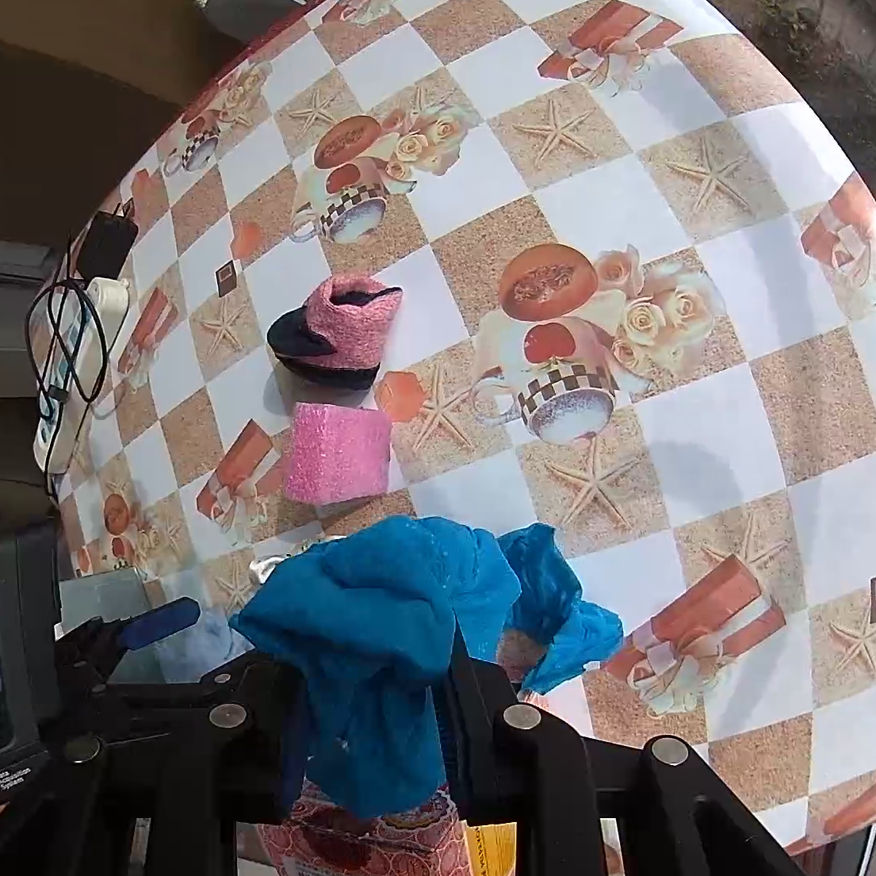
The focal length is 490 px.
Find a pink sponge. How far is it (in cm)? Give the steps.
Pixel: (338, 444)
Edge pixels: (334, 501), (343, 407)
Size in pixels = sqrt((343 - 334)^2 + (501 - 407)^2) = 94 px
Actual size: about 4.6 cm
Distance = focal length * actual size / size in pixels = 490 * 4.6 / 94 = 24.0 cm
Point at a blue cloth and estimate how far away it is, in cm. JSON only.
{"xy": [579, 633], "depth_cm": 20.6}
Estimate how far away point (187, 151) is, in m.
0.344
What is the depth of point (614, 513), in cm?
22.2
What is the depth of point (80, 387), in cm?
40.6
